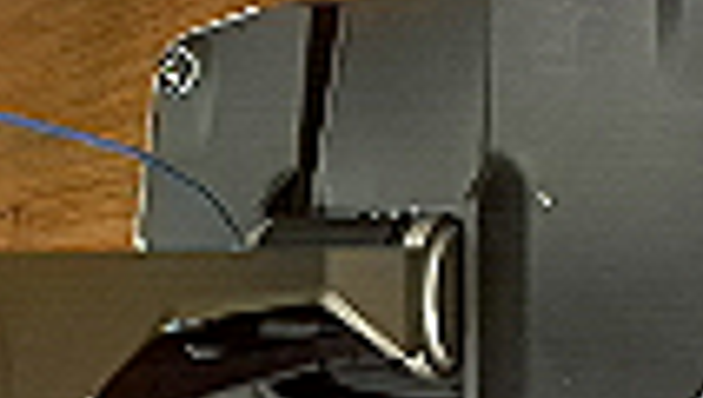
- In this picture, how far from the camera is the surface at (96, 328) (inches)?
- About 8.0 in
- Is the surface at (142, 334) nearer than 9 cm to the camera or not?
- No
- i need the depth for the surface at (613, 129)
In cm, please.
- About 43.8 cm
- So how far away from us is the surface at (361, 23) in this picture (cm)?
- About 63.6 cm
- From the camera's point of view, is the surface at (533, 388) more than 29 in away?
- No
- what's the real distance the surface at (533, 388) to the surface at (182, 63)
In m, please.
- About 0.506 m
